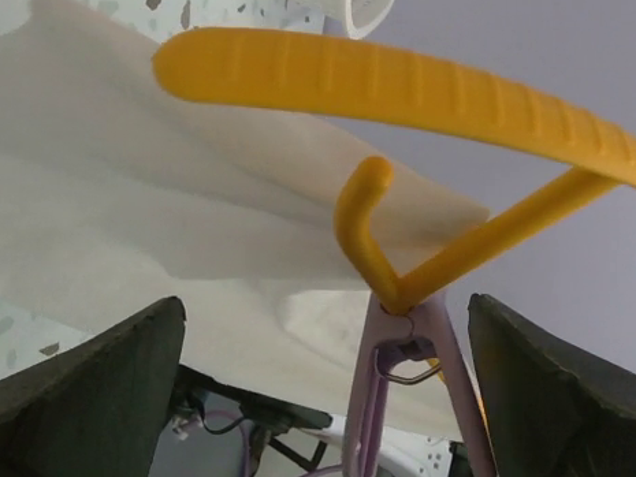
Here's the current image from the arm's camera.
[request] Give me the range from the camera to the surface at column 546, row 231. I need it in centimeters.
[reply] 71.5 cm.
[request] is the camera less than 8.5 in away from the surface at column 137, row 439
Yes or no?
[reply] Yes.
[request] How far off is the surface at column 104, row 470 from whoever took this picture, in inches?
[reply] 3.9 in.
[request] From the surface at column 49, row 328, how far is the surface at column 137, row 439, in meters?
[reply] 0.267 m.
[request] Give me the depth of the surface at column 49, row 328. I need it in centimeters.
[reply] 34.7 cm.
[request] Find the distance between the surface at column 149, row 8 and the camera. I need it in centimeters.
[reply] 33.6 cm.
